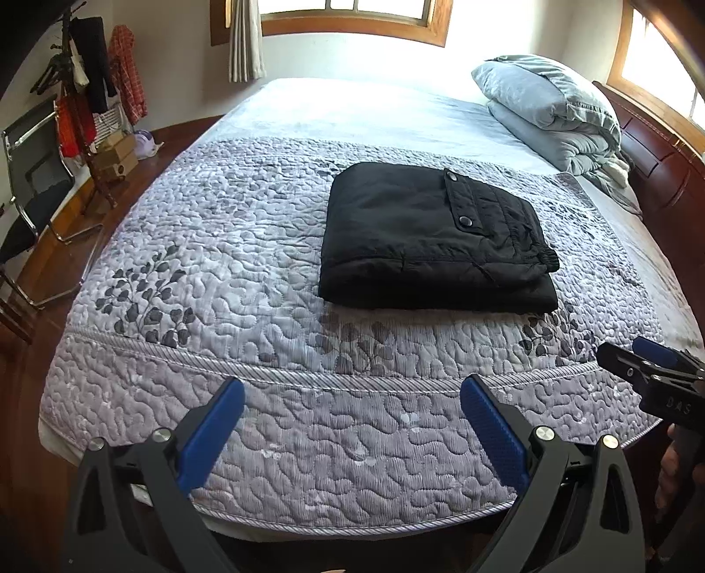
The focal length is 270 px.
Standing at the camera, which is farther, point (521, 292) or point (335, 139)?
point (335, 139)

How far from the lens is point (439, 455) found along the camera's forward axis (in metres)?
0.208

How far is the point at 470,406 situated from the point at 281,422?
6.67 inches

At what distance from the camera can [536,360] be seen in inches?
10.68

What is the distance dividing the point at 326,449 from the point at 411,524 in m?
0.108

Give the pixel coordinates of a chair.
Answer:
(31, 190)

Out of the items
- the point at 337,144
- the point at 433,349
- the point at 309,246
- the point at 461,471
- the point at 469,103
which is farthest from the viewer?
the point at 469,103

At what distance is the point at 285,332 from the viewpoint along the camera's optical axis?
0.259 meters

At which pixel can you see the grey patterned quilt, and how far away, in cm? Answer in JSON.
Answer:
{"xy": [220, 273], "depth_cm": 29.4}

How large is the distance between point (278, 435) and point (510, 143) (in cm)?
110.5

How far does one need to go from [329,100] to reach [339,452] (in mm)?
1057

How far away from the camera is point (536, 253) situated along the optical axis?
0.919 ft

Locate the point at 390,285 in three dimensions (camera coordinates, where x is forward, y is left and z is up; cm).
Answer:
(25.2, -3.6, 1.3)

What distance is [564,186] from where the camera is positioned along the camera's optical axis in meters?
0.589

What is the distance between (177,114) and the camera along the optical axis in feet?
4.369

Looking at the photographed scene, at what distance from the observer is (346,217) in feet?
0.921

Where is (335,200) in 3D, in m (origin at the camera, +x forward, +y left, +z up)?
(0.324, 0.020, 0.124)

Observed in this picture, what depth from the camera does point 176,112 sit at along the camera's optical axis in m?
1.309

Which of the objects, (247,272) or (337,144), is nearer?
(247,272)
